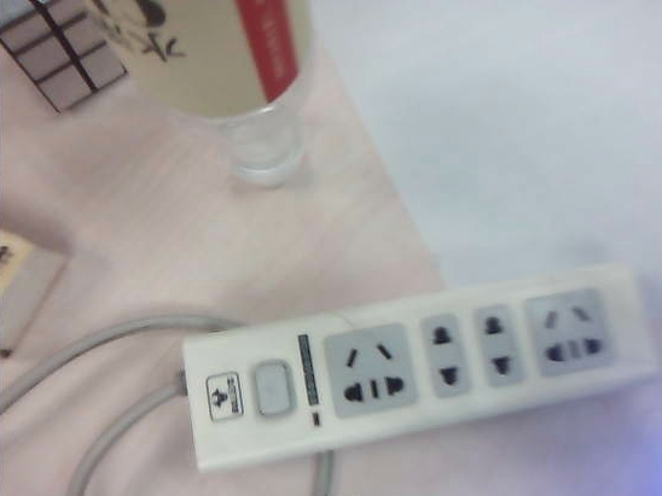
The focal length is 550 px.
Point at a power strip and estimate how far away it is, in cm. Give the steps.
Position in the image: (359, 374)
Edge pixels: (191, 406), (645, 324)
Size in pixels = sqrt((645 - 191)^2 + (406 - 324)^2) = 461 px
Actual size ≈ 19.3 cm
Distance from the camera = focal length * actual size / size in pixels = 550 * 19.3 / 461 = 23.0 cm
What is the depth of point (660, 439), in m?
0.268
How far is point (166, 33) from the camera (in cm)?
13.7
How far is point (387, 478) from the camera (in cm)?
25.7
